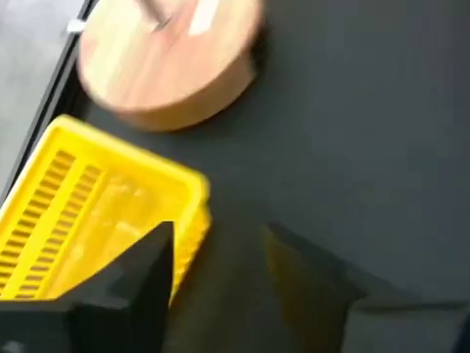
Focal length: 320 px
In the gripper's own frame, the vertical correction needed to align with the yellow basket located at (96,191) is 1.3 inches down.
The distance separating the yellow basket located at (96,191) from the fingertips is 5.9 inches.
